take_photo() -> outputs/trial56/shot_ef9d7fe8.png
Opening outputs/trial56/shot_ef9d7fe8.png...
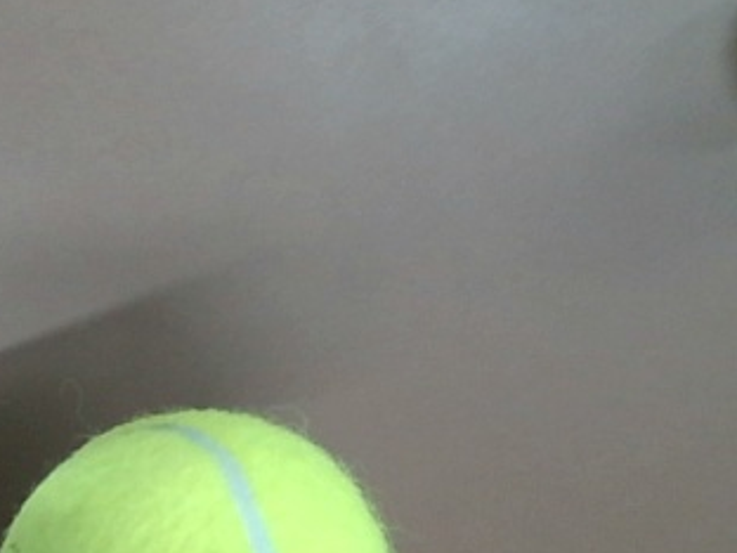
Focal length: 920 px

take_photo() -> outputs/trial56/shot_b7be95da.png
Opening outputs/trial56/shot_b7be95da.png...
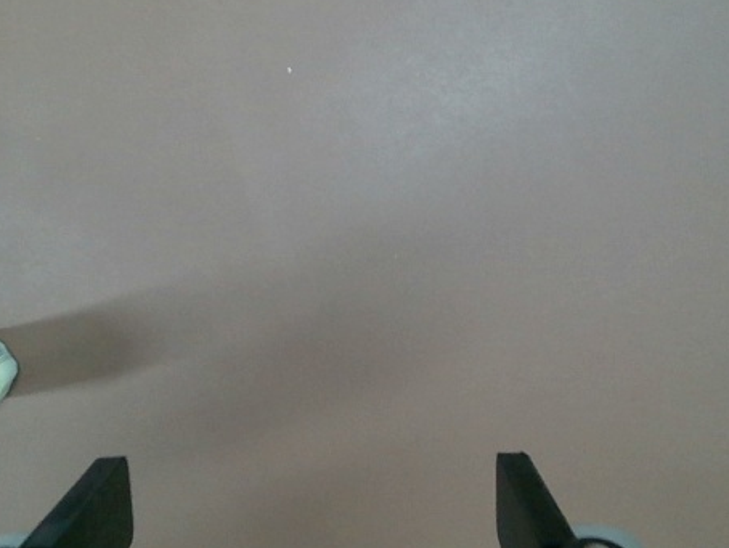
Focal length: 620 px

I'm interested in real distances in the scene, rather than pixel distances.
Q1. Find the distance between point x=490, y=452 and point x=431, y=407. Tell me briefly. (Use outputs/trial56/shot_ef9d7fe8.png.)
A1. 4.0cm

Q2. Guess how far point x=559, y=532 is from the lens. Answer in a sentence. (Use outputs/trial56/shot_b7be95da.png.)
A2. Point x=559, y=532 sits about 11.7cm away.

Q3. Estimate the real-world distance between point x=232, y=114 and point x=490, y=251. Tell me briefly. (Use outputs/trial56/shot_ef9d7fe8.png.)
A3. approx 14.5cm

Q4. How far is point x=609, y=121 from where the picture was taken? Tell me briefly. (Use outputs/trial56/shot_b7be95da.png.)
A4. About 59.4cm from the camera.

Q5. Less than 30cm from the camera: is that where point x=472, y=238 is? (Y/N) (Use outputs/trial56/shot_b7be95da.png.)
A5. N

